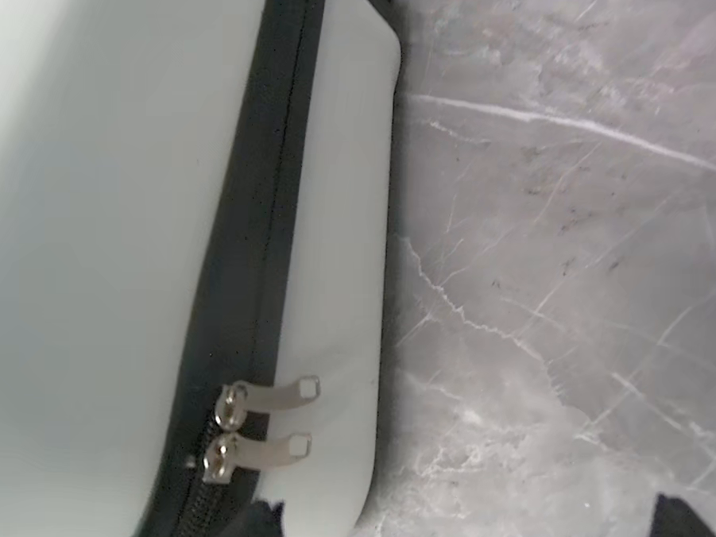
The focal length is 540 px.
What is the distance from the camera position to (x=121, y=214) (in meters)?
0.188

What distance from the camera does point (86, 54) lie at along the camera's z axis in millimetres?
189

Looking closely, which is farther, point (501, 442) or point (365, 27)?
point (365, 27)

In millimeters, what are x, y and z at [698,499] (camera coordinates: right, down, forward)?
(124, 79, 182)

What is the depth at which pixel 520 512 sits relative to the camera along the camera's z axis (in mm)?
230

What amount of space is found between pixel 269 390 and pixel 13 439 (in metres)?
0.076

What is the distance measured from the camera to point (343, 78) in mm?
296

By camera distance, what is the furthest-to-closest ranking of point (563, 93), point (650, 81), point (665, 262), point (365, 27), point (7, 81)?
point (365, 27) > point (563, 93) > point (650, 81) > point (665, 262) > point (7, 81)

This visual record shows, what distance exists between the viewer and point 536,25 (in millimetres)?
302

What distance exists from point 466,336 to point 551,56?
0.518 feet

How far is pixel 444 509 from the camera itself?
0.844 ft

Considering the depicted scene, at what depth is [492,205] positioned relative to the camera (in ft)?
0.942

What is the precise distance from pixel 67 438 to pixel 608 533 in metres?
0.186

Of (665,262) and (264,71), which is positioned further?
(264,71)

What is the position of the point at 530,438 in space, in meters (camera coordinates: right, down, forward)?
(0.079, 0.071, 0.235)

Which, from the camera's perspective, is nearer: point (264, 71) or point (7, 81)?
point (7, 81)

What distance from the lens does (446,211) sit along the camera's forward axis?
310 millimetres

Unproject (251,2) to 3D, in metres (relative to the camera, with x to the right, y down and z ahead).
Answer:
(-0.045, -0.112, 0.243)

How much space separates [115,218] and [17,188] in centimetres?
2.5

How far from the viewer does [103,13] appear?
0.642 feet

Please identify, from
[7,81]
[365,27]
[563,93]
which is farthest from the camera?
[365,27]

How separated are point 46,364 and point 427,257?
19.1 cm

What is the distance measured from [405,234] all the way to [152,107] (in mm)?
167
